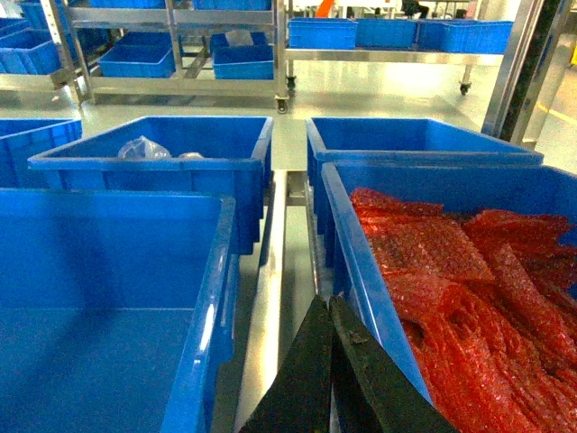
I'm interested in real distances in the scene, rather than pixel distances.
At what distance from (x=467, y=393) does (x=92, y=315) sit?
424 mm

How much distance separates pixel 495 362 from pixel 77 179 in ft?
1.94

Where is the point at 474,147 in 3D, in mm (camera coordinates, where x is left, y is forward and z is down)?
(-372, 745, -160)

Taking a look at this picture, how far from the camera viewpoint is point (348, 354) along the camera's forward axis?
0.08m

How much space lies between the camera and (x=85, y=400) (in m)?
0.36

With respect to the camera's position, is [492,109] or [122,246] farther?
[492,109]

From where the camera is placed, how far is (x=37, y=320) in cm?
44.1

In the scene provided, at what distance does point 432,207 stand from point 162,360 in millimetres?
408

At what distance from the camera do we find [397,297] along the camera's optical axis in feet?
1.22

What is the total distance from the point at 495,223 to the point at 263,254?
33.1 centimetres

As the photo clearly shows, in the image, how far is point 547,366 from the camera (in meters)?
0.32

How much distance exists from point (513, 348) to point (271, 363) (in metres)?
0.23

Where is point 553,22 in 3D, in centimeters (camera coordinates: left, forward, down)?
(-48.7, 67.9, -38.3)

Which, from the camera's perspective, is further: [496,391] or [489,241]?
[489,241]

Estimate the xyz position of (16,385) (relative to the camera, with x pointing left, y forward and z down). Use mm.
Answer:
(284, 370, 164)

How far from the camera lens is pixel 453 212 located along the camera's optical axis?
562 millimetres

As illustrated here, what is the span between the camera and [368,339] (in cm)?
8.0

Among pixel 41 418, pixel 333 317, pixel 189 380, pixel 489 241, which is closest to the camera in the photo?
pixel 333 317

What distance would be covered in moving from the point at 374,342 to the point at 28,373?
444 millimetres

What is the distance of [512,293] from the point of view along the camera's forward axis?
385 millimetres

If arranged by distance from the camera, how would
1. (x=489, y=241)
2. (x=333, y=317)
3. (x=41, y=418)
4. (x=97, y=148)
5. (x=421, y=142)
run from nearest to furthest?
(x=333, y=317), (x=41, y=418), (x=489, y=241), (x=97, y=148), (x=421, y=142)

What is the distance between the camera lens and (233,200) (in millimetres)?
402

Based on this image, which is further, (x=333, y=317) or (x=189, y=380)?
(x=189, y=380)
